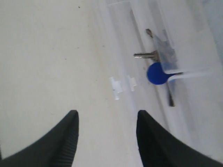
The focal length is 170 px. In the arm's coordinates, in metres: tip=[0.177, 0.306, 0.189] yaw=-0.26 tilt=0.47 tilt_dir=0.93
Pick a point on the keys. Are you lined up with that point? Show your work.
Keys: at (158, 73)
Spot straight below the gripper: (88, 101)
Error right in the image ≈ 0.092 m
Error up in the image ≈ 0.046 m
Image right, in the arm's axes = (cos(yaw), sin(yaw)) = (cos(-0.26), sin(-0.26)) = (0.966, -0.257)
Image up, in the arm's axes = (-sin(yaw), cos(yaw)) = (0.257, 0.966)
Move = error right · image right + error up · image up = 0.092 · (0.966, -0.257) + 0.046 · (0.257, 0.966) = (0.101, 0.021) m
Target = tip + move = (0.177, 0.306) + (0.101, 0.021) = (0.278, 0.327) m
Distance to move = √(0.101² + 0.021²) = 0.103 m
Lined up (within 0.02 m)? 0.103 ≥ 0.02, so no
